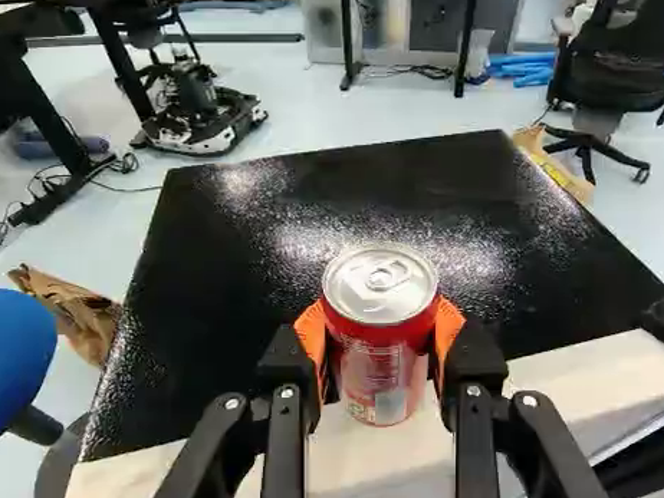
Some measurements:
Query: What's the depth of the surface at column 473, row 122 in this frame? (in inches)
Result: 85.5 inches
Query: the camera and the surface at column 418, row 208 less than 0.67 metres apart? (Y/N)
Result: Y
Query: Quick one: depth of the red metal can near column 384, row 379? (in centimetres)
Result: 17.5 centimetres
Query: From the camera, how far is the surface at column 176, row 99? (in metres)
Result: 2.198 metres
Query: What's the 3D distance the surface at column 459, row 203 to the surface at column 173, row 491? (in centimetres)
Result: 35.0 centimetres
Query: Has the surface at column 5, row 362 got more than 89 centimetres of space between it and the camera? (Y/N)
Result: N
